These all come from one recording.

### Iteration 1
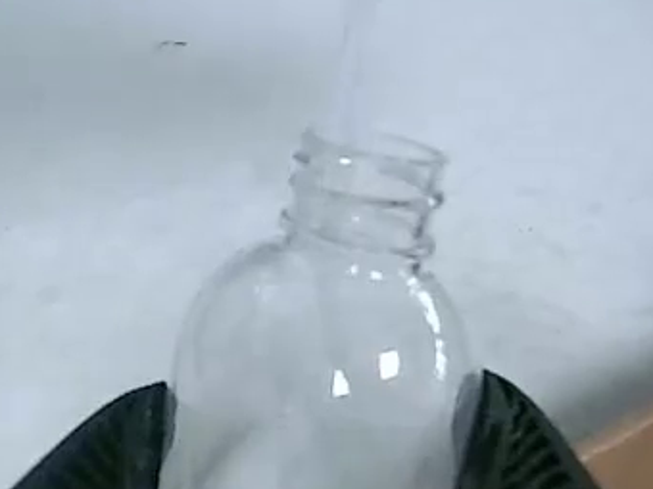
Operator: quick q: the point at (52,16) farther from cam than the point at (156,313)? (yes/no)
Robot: yes

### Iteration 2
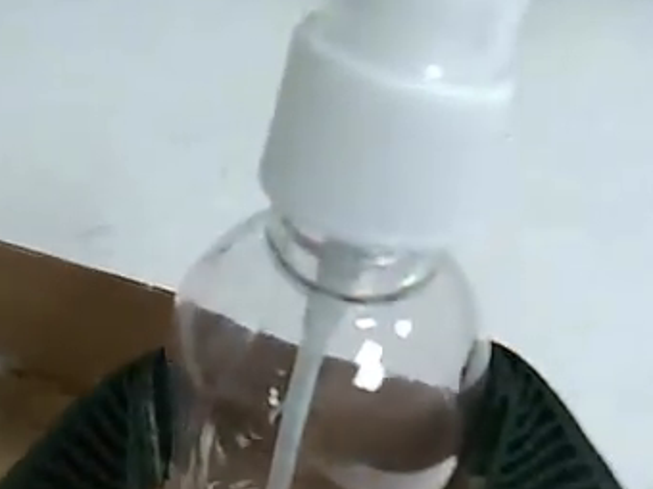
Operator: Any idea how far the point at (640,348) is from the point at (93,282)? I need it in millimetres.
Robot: Around 163 millimetres.

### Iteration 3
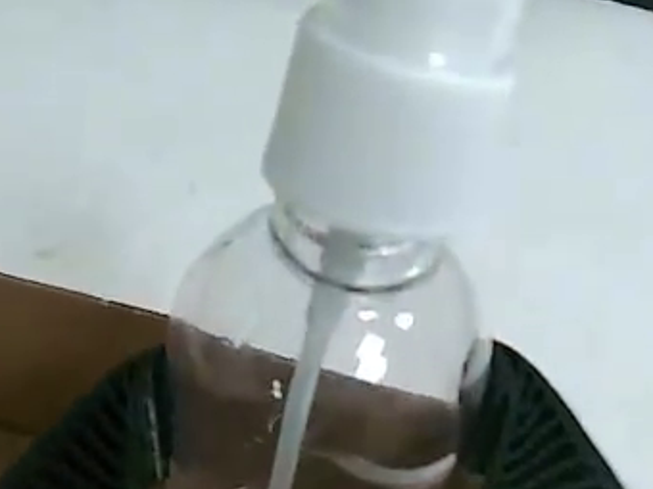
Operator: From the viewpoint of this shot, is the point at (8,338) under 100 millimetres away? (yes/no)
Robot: no
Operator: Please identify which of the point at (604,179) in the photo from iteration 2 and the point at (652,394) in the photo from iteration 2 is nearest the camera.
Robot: The point at (652,394) in the photo from iteration 2 is in front.

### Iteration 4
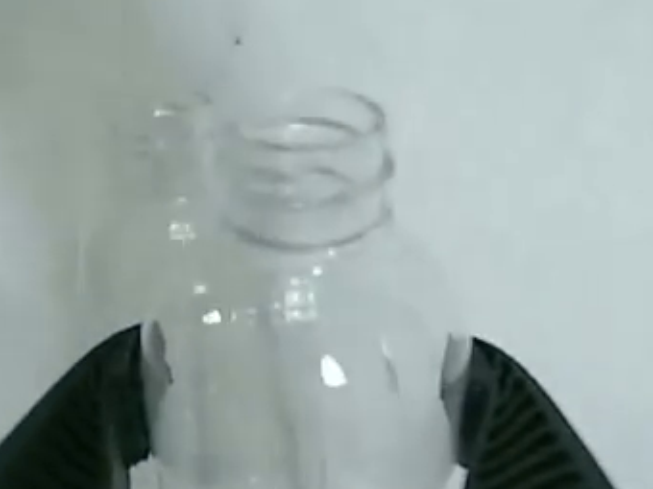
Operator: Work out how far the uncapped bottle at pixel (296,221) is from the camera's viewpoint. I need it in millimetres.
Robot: Roughly 173 millimetres from the viewpoint.
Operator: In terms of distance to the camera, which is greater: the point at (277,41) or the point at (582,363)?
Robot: Farther: the point at (582,363)
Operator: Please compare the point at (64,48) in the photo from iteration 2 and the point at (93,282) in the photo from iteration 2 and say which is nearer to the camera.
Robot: The point at (93,282) in the photo from iteration 2 sits closer.
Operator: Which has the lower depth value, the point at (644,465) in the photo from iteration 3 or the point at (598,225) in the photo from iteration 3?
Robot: The point at (644,465) in the photo from iteration 3, it seems.

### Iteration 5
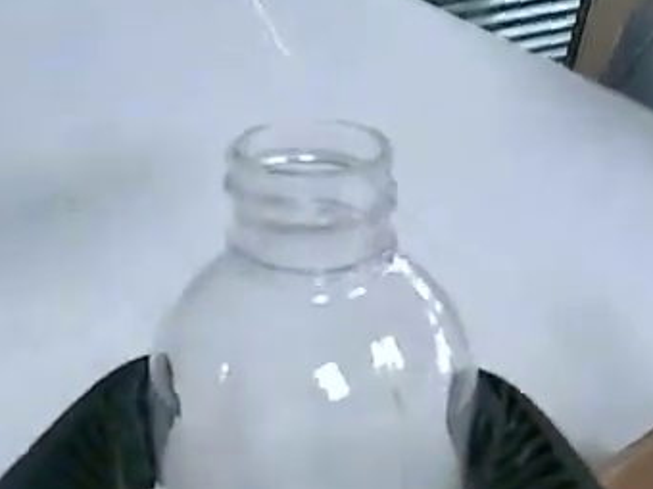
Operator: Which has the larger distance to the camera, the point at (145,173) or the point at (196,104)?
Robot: I think the point at (196,104).

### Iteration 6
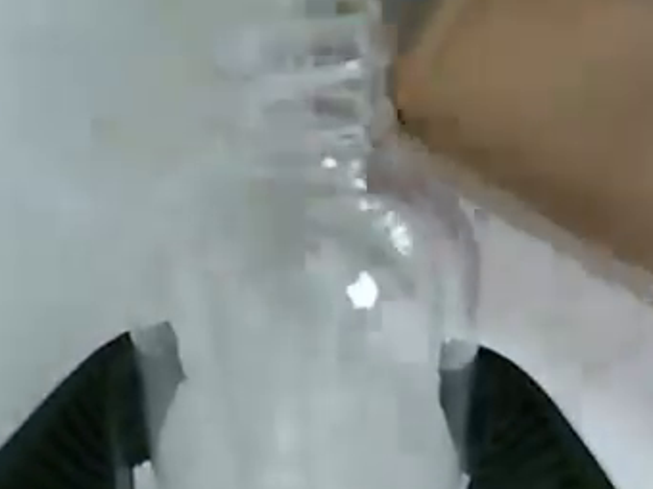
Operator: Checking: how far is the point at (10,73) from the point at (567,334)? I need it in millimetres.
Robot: 171 millimetres
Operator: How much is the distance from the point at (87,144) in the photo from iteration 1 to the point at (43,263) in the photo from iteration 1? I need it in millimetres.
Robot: Estimated: 61 millimetres.
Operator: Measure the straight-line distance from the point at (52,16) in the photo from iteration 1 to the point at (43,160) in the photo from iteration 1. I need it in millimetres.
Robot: Around 96 millimetres.
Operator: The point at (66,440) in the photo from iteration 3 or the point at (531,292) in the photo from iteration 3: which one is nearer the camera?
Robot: Should be the point at (66,440) in the photo from iteration 3.
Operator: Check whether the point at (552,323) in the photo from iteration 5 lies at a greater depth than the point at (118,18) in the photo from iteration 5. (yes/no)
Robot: no
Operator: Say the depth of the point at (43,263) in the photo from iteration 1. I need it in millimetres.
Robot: 276 millimetres, roughly.
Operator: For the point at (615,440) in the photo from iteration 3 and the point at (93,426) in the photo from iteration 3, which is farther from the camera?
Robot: That would be the point at (615,440) in the photo from iteration 3.
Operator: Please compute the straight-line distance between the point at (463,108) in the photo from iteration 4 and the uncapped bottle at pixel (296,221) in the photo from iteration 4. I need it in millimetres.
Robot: ~39 millimetres
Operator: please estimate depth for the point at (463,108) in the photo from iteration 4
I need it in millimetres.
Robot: Approximately 168 millimetres.
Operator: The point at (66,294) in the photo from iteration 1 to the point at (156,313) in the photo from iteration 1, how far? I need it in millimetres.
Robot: approx 29 millimetres
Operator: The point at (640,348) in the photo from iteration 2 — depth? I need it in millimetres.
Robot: Roughly 258 millimetres from the viewpoint.
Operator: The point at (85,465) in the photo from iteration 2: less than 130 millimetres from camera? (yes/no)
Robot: yes
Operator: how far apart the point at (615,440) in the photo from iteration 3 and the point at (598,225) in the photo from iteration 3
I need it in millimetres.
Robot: I get 78 millimetres.
